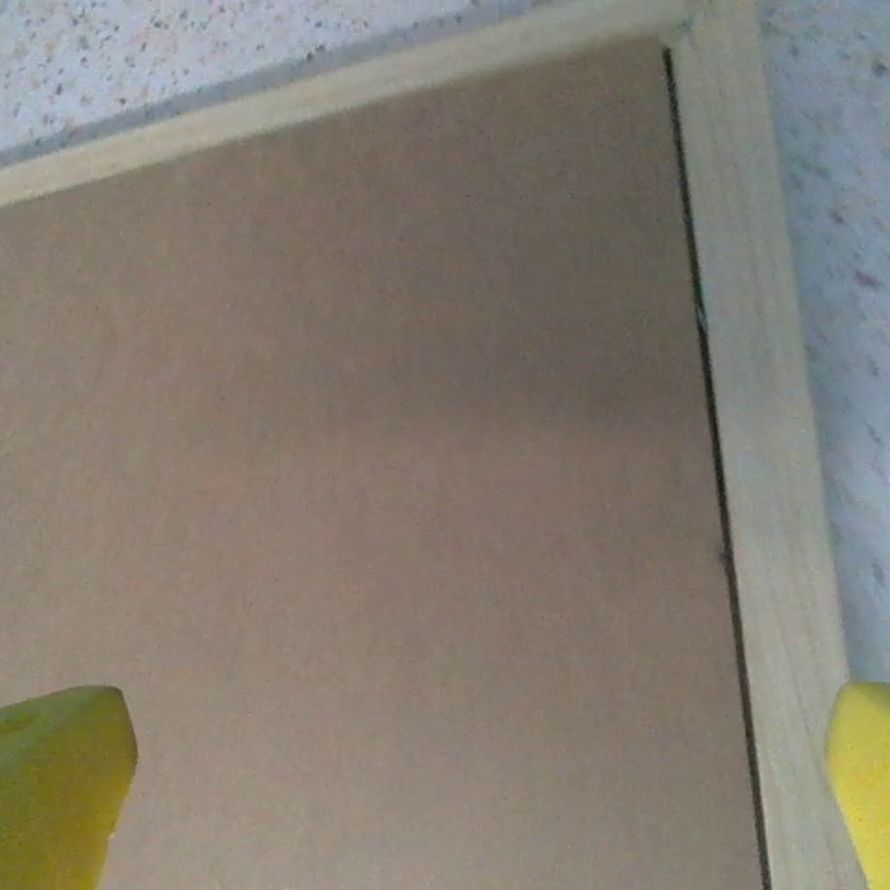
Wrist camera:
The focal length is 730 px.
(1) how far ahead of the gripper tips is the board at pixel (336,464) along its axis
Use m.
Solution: 0.09 meters
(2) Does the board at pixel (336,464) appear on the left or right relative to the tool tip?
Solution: Left
